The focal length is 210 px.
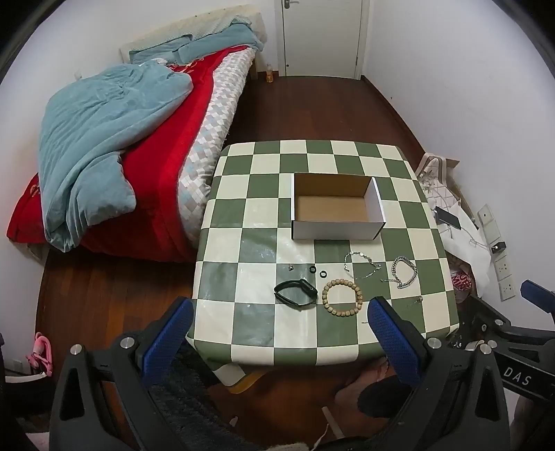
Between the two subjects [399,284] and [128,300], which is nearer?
[399,284]

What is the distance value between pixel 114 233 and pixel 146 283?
356mm

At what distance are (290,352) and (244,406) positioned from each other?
1.733 feet

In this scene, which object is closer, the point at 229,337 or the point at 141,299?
the point at 229,337

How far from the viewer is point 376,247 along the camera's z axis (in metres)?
0.41

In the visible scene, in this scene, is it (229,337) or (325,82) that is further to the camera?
(325,82)

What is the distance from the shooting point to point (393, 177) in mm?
506

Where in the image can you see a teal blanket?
(101, 139)

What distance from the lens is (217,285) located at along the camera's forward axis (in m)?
0.39

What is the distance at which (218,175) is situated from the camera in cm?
53.0

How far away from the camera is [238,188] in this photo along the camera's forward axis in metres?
0.50

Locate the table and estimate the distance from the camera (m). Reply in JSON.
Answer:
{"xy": [243, 340], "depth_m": 0.339}

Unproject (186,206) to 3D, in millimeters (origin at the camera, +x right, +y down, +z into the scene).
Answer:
(-237, -73, 507)

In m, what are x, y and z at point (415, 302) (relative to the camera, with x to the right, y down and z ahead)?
(0.275, 0.136, 0.350)

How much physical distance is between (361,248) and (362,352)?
0.21 m

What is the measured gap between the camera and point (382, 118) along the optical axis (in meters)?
1.42

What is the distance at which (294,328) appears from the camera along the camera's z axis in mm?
348

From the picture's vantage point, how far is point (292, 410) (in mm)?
582

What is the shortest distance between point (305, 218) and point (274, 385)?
0.61 meters
